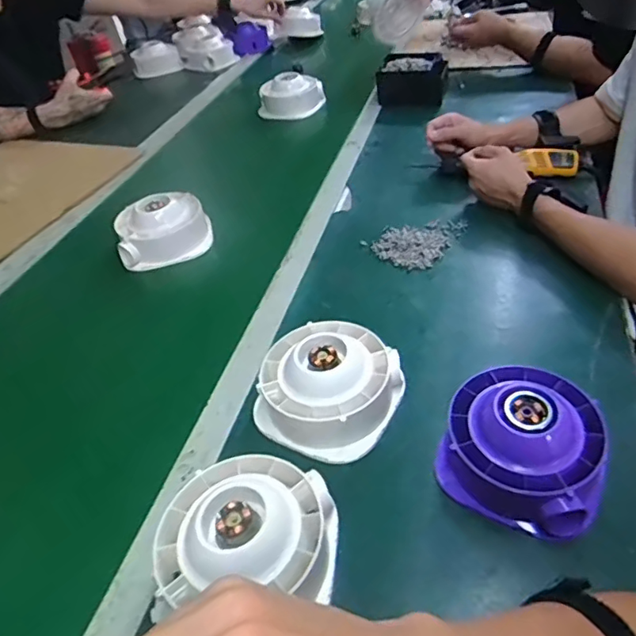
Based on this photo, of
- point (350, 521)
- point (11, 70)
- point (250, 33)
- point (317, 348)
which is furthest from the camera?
point (250, 33)

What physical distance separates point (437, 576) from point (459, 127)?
664 mm

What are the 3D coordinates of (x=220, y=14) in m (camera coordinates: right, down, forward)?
(-0.275, -0.861, 1.483)

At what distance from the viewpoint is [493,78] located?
3.680 feet

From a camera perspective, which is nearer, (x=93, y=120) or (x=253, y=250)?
(x=253, y=250)

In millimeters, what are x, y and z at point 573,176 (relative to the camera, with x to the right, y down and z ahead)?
(396, -220, 790)

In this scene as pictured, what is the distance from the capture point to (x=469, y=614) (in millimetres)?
400

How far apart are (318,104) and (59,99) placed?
56.2cm

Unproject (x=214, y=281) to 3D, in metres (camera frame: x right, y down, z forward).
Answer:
(-0.184, -0.067, 0.964)

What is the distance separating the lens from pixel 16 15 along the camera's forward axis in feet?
4.39

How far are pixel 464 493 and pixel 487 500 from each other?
2.0cm

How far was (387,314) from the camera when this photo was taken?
2.116ft

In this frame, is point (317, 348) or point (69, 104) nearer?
point (317, 348)

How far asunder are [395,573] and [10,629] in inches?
25.63

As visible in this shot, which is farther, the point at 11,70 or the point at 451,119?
the point at 11,70

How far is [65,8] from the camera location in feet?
4.70

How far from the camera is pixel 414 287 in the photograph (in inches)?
26.47

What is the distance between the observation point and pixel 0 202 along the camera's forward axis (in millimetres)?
991

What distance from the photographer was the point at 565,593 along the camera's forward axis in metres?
0.28

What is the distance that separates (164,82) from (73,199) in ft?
2.00

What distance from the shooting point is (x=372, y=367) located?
528mm

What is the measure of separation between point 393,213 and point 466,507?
0.47 meters

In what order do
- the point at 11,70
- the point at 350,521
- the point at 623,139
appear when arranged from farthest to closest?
the point at 11,70 > the point at 623,139 > the point at 350,521
